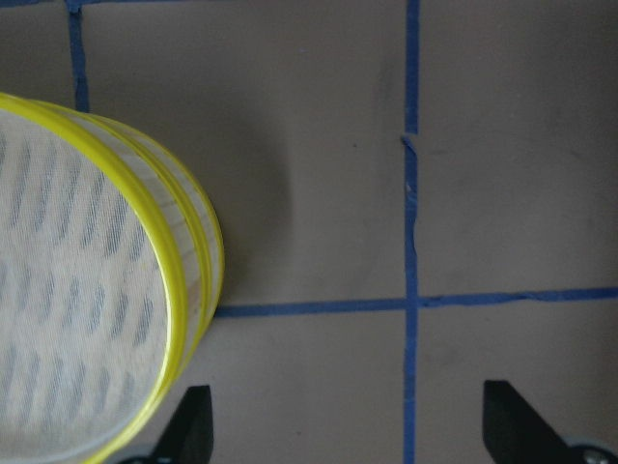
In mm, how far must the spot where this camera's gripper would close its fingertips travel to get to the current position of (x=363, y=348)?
207

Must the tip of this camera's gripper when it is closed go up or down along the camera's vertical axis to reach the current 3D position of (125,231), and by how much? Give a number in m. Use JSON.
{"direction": "up", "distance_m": 0.059}

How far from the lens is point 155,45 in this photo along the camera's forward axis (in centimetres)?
32.2

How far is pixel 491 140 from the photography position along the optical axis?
0.342 metres

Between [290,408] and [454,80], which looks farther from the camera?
[290,408]

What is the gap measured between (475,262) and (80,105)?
12.67 inches

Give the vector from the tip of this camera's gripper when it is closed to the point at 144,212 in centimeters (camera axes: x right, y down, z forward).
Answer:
(-9.3, -6.8, 5.7)

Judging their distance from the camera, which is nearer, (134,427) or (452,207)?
(134,427)

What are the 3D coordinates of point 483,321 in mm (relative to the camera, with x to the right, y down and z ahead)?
(140, 71, 363)

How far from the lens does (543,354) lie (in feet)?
1.213

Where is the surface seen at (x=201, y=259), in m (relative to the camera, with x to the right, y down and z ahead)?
(-0.065, 0.016, 0.267)

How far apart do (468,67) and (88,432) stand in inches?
13.94

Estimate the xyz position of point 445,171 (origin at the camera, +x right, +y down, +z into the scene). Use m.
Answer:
(0.104, -0.047, 0.344)

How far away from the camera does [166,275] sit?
0.225m

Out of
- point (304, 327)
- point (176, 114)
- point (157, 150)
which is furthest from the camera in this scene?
point (304, 327)

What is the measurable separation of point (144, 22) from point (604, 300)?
417mm

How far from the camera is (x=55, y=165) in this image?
0.240 m

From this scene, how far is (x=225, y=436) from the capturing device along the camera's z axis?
0.369m

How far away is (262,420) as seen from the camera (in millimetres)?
368

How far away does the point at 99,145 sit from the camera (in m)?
0.216

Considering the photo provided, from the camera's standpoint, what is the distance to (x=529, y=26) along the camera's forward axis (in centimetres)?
33.1

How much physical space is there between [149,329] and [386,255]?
0.600 feet

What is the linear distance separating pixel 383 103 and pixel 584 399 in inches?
11.79

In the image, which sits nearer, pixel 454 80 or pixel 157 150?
pixel 157 150

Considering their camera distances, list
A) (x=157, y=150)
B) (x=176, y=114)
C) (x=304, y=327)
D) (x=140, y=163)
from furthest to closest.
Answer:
1. (x=304, y=327)
2. (x=176, y=114)
3. (x=157, y=150)
4. (x=140, y=163)

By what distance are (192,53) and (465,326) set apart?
297mm

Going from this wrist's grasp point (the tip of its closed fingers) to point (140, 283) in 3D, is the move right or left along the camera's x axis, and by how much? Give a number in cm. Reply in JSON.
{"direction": "left", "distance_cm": 10.9}
